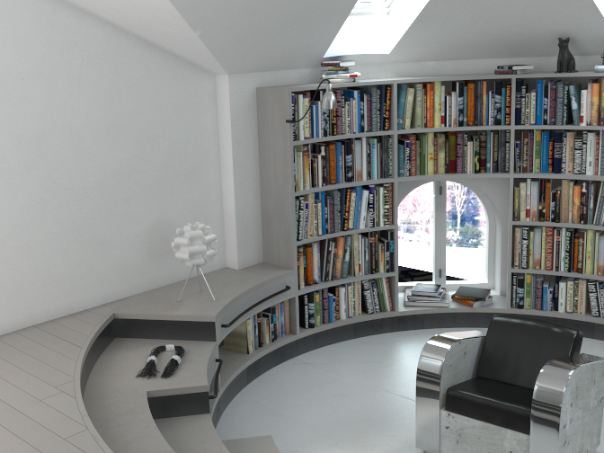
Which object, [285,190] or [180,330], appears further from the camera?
[285,190]

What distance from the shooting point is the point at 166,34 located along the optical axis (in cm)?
506

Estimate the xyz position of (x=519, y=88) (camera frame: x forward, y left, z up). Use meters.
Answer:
(6.28, -1.68, 1.07)

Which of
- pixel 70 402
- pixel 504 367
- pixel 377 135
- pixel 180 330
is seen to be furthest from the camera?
pixel 377 135

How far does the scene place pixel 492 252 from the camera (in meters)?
7.08

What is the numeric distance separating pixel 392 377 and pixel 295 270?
1051 mm

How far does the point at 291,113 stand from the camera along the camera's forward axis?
228 inches

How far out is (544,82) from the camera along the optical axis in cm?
622

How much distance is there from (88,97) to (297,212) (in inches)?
71.0

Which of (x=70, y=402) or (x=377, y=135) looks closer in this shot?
(x=70, y=402)

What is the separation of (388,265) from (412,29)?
6.14 ft

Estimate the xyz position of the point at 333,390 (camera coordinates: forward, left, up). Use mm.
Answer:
(5596, -217, -1138)

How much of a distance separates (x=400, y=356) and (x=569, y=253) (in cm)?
156

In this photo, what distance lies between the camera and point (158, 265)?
567 centimetres

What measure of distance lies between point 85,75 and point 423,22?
256cm

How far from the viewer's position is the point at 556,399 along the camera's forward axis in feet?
13.7

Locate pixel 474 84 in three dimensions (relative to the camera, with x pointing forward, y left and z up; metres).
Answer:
(6.31, -1.34, 1.11)

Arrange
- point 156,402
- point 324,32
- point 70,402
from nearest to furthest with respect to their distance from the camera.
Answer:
point 70,402
point 156,402
point 324,32

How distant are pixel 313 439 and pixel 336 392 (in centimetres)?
69

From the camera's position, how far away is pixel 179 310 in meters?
5.19

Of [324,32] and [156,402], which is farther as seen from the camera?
[324,32]

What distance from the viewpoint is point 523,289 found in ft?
21.7

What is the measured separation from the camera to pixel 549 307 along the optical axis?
6.56 m
